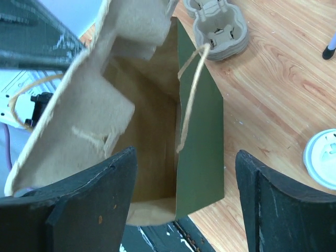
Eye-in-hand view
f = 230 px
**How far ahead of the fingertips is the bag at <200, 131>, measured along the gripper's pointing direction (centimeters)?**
9.4 centimeters

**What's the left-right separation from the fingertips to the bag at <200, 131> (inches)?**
right: 0.5 inches

